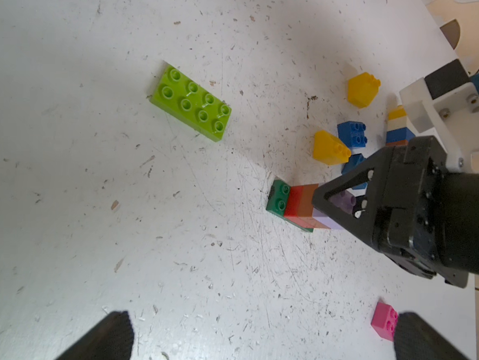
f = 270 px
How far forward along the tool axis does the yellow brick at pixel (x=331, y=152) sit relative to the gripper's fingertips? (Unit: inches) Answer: 8.9 in
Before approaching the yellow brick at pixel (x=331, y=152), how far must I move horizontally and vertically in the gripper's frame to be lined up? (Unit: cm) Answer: right by 7.8 cm, down by 3.3 cm
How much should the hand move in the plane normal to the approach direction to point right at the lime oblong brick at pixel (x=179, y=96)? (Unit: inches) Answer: left by 2.7 in, up by 1.6 in
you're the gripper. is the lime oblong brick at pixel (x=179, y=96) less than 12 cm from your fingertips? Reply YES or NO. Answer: NO
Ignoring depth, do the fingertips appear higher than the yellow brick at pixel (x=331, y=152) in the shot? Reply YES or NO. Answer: NO
